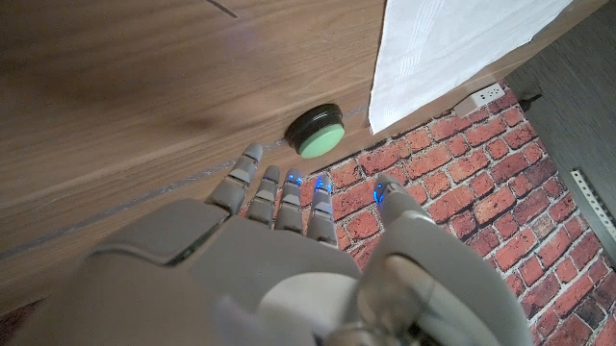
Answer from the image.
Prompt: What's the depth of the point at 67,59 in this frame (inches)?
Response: 4.1 inches

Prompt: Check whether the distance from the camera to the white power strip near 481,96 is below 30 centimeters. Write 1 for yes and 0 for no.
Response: 0

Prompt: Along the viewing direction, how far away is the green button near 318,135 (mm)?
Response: 277 millimeters

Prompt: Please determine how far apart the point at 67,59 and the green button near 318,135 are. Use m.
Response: 0.214 meters

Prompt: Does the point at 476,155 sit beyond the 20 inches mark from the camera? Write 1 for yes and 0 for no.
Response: 1

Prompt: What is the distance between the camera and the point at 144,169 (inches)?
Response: 8.3 inches

